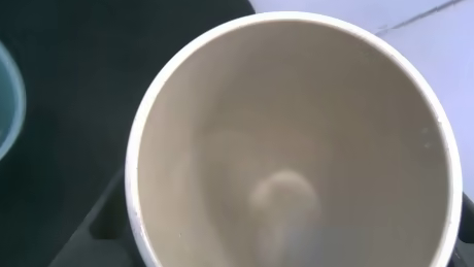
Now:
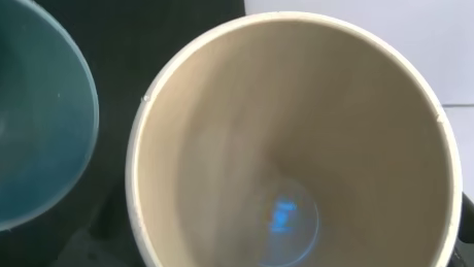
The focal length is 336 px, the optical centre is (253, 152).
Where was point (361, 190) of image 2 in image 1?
[265, 43]
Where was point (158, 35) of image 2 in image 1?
[145, 28]
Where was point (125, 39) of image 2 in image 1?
[111, 40]
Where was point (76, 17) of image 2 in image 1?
[55, 32]
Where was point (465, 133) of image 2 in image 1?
out of view
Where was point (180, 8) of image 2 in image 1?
out of view
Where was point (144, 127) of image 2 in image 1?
on the gripper
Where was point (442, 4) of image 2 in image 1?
out of view
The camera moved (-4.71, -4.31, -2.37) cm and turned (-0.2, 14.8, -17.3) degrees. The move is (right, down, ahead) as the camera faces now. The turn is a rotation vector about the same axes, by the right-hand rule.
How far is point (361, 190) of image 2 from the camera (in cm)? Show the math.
Match in image 1: (265, 43)
Lens distortion: small
Without the rotation = (265, 43) rotated by (0.2, -14.8, 17.3) degrees = (211, 36)
Disparity in y = 36 - 190 = -154 px
Pixels from centre = 36 - 152 = -116 px
Depth = (focal length * move down - pixels from centre * move ahead) / disparity = (336 * (-4.31) - (-116) * (-2.37)) / (-154) = (-1448.16 - 274.92) / (-154) = -1723.08 / (-154) = 11.2 cm
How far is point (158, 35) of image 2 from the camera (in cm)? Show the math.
Match in image 1: (145, 28)
Lens distortion: small
Without the rotation = (145, 28) rotated by (0.2, -14.8, 17.3) degrees = (89, -31)
Disparity in x = 89 - 158 = -69 px
Pixels from centre = 89 - 253 = -164 px
Depth = (focal length * move right - pixels from centre * move ahead) / disparity = (336 * (-4.71) - (-164) * (-2.37)) / (-69) = (-1582.56 - 388.68) / (-69) = -1971.24 / (-69) = 28.6 cm
